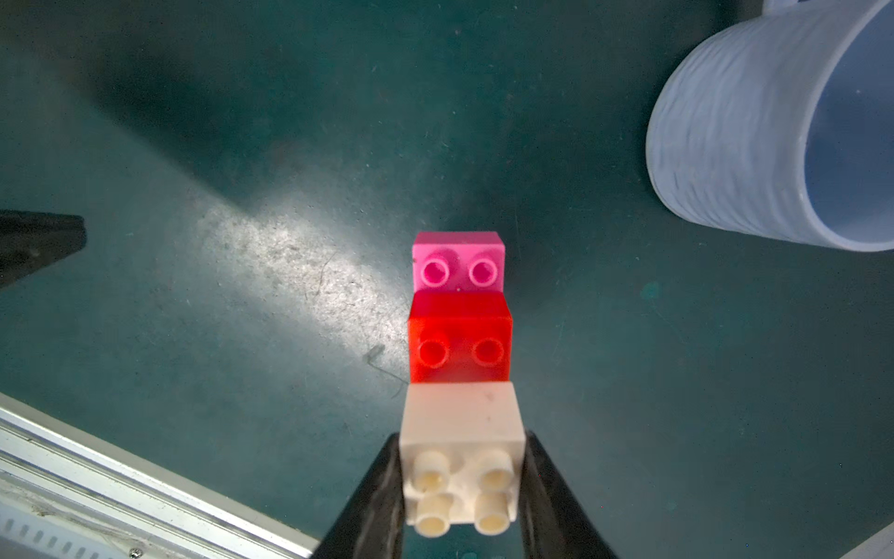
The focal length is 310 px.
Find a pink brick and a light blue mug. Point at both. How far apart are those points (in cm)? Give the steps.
Pink brick: at (457, 259), depth ≈ 11.1 cm
Light blue mug: at (771, 136), depth ≈ 11.7 cm
Offset in the image plane ≈ 12.5 cm
Depth offset = 11.7 − 11.1 = 0.6 cm
Total distance = √(offset in the image plane² + depth offset²) = √(12.5² + 0.6²) = 12.5 cm
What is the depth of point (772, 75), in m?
0.12
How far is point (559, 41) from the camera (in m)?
0.18
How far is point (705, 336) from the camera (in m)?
0.24
